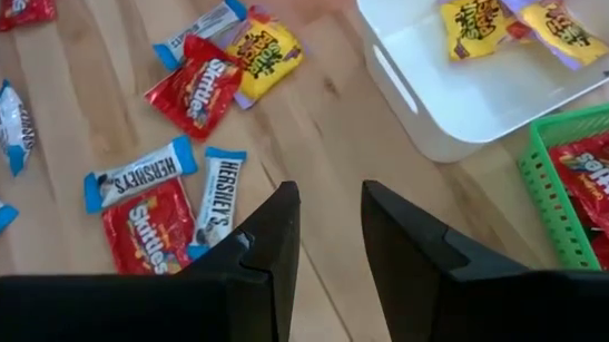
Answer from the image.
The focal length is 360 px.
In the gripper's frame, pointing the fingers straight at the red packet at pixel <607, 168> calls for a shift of 194 millimeters to the right and 48 millimeters down.
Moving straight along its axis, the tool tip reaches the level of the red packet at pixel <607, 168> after 123 millimeters.
